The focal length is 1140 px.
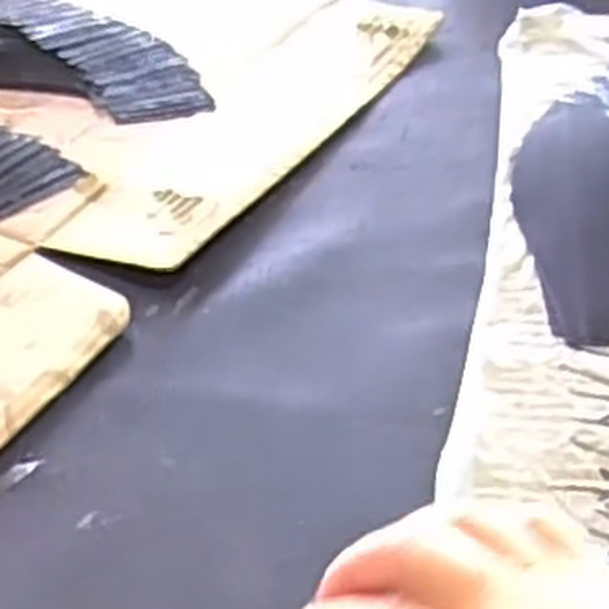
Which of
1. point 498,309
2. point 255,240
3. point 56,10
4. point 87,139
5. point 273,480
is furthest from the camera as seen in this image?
point 56,10

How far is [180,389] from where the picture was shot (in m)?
0.44

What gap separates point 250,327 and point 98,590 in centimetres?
13.1

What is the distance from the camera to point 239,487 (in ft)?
1.31

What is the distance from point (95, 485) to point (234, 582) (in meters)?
0.07

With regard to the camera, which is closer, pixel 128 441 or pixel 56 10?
pixel 128 441

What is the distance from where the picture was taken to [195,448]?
16.36 inches

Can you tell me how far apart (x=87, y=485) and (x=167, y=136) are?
21.8cm

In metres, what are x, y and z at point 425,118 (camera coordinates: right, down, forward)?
(0.060, -0.092, 0.571)

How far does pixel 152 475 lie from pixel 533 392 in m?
0.14

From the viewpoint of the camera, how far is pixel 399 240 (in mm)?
501

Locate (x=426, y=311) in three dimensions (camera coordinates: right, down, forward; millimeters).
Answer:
(50, 3, 466)

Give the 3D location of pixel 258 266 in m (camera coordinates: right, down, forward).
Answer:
(-0.020, -0.016, 0.495)

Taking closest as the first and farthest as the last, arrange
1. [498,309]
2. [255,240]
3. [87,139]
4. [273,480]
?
[273,480] → [498,309] → [255,240] → [87,139]

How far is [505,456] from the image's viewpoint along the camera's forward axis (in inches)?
15.88

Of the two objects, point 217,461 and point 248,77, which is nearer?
point 217,461

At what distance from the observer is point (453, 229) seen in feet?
1.64

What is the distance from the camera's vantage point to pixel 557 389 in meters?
0.42

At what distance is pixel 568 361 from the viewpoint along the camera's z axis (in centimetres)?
43.3

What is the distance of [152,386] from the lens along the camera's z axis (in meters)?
0.44

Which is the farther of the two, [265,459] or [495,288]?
[495,288]

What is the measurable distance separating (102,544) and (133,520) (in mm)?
13

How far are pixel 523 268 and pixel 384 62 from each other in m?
0.18
